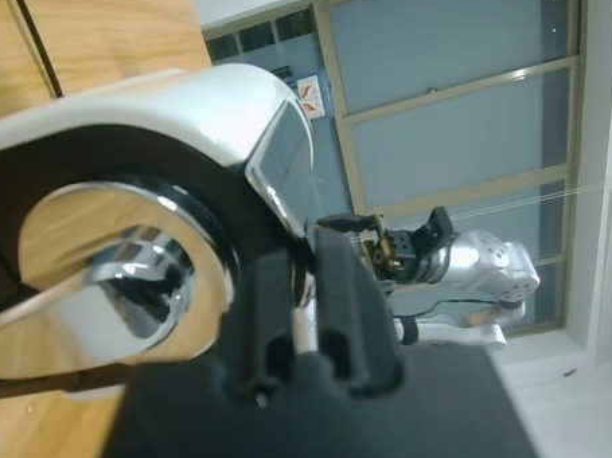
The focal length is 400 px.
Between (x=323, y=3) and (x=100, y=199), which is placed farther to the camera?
(x=323, y=3)

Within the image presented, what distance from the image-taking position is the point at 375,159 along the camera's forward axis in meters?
2.370

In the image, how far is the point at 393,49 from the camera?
84.86 inches

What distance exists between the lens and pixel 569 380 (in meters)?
2.597

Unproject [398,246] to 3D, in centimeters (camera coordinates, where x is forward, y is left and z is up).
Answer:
(50.3, -11.6, -2.2)

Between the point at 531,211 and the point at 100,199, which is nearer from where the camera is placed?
the point at 100,199

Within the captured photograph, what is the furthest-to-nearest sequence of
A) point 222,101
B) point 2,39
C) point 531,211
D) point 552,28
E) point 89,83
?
point 531,211, point 552,28, point 89,83, point 2,39, point 222,101

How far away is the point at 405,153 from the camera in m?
2.352

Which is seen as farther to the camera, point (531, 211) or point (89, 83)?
point (531, 211)

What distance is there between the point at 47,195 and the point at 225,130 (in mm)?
53

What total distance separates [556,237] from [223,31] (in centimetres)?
226.2

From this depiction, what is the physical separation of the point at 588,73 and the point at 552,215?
78.9cm

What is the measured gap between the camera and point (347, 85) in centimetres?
222.9

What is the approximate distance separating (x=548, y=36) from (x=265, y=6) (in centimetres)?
138.7

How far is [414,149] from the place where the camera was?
7.688 ft

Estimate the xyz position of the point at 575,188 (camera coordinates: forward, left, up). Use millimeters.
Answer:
(2363, -1541, 226)

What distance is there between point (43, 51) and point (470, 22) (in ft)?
7.164

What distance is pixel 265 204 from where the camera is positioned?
11.7cm

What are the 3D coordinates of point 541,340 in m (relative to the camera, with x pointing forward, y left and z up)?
(2.761, -1.646, -0.781)

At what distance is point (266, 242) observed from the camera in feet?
0.393

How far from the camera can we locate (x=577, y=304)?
8.388 feet

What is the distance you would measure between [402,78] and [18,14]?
2097 mm

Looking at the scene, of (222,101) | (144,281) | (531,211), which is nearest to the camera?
(144,281)
